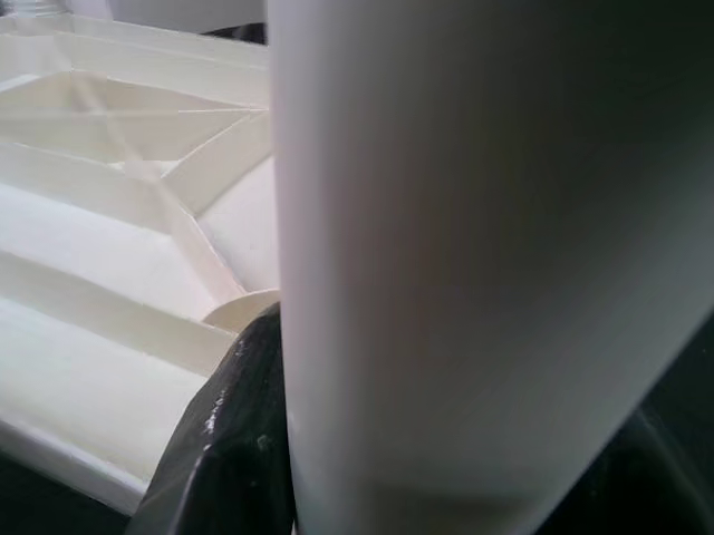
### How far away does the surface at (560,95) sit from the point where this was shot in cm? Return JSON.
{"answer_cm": 4}

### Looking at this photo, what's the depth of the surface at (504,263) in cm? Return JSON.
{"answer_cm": 5}

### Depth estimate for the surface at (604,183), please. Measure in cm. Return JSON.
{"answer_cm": 4}

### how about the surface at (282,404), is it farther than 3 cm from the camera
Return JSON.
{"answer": true}

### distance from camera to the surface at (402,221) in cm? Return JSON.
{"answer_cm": 5}

